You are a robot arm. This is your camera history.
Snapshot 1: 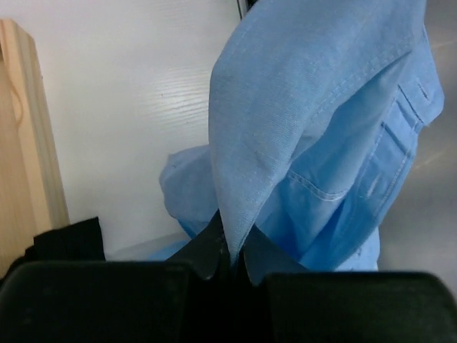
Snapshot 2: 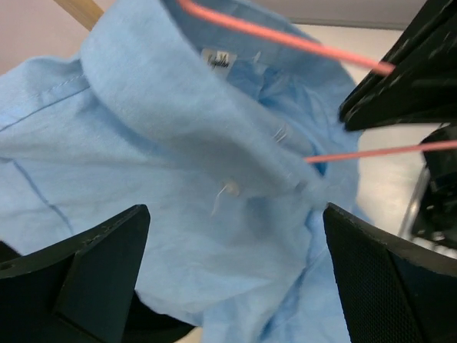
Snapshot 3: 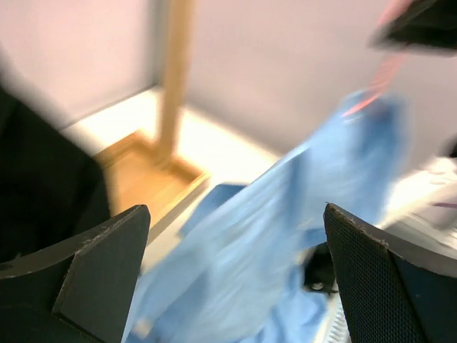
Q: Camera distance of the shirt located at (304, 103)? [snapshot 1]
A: Close to 3.8 in.
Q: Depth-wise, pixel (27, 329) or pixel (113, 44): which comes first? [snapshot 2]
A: Should be pixel (27, 329).
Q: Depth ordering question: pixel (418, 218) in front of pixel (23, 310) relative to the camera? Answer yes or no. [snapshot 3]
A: no
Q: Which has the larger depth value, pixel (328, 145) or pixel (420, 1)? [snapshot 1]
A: The more distant is pixel (328, 145).
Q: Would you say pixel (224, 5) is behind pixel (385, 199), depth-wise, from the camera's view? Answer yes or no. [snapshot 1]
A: yes
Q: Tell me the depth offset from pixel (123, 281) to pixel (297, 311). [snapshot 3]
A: About 16.3 in.
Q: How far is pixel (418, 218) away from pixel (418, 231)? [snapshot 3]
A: 1.9 in or so.
